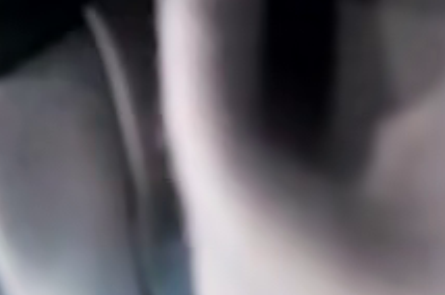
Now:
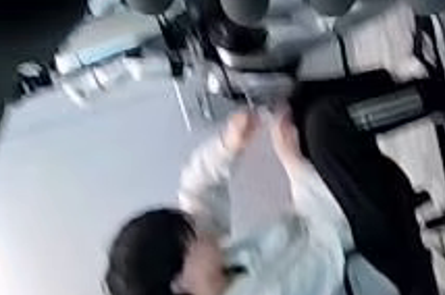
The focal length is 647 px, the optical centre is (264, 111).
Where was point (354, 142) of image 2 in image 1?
out of view
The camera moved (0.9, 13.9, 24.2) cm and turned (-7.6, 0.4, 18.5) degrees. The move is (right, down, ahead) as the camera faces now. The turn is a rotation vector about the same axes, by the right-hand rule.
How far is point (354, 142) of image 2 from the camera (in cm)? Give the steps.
Same point in image 1: out of view, so can't triangulate
Depth ≈ 127.6 cm
